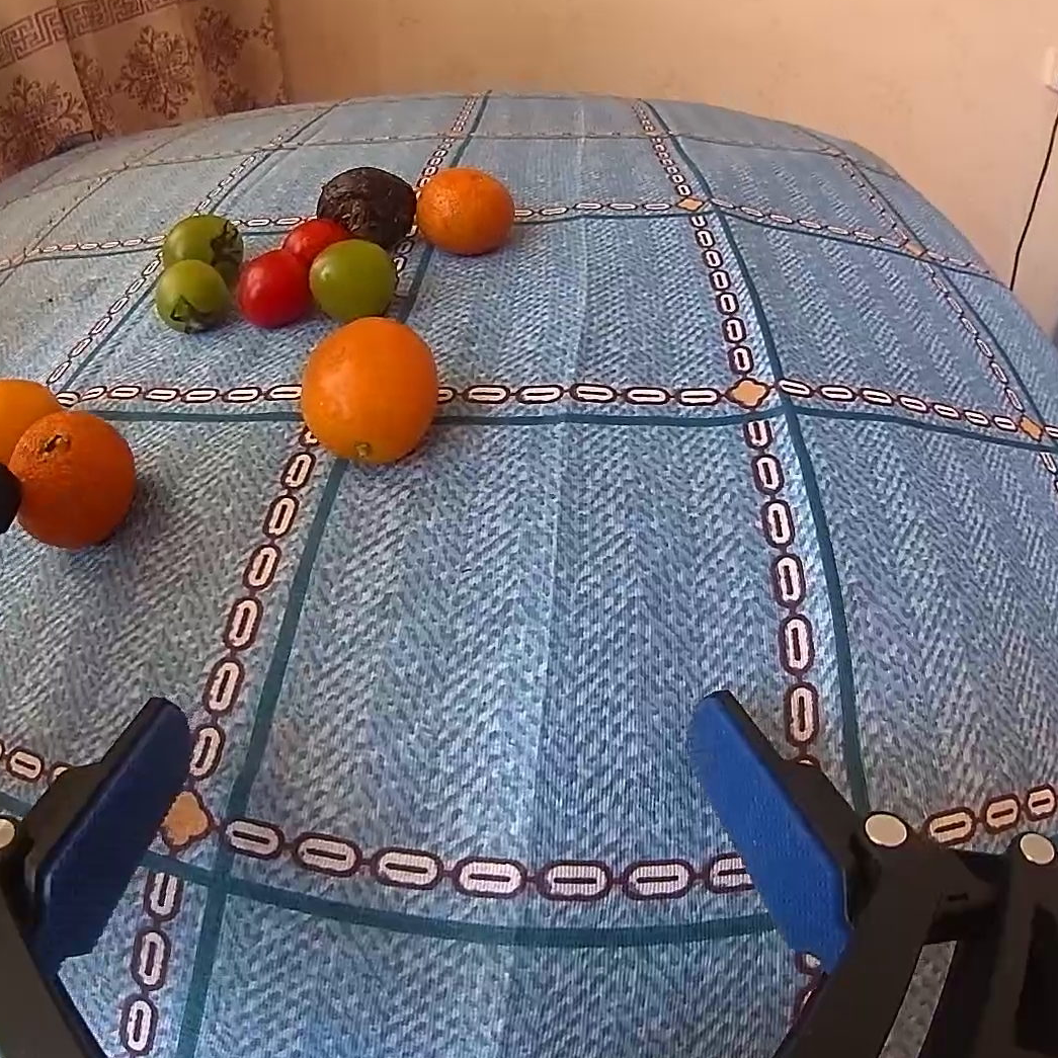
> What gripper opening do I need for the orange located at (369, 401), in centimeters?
3.5 cm
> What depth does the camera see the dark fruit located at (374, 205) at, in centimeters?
21.9 cm
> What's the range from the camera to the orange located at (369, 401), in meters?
0.148 m
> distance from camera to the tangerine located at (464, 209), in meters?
0.214 m
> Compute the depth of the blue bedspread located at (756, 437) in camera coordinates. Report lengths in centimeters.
15.4 cm
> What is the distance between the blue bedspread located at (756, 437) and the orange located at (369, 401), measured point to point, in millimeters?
104 mm
